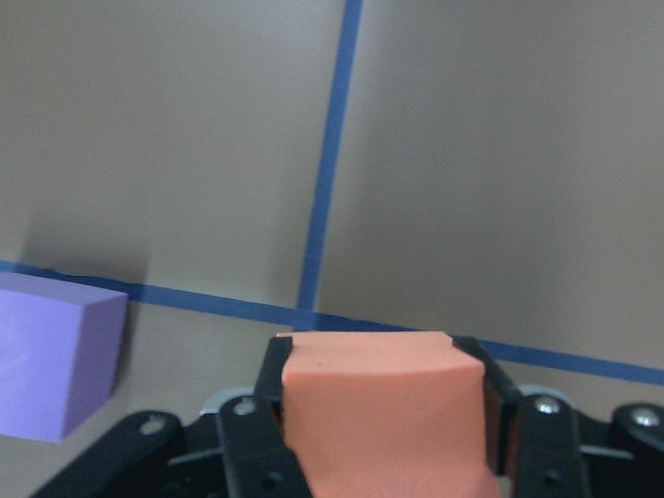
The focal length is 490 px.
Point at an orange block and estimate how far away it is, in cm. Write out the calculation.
Position in the image: (384, 409)
Endpoints: (283, 415), (482, 415)
Size in pixels = 482 − 283 = 199 px
Actual size ≈ 5.4 cm
Distance = focal length × actual size / size in pixels = 490 × 5.4 / 199 = 13.3 cm
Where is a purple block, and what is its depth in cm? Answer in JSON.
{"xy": [60, 327], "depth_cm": 20.0}
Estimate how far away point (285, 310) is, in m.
0.27
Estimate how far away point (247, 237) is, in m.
0.27
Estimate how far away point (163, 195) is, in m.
0.27
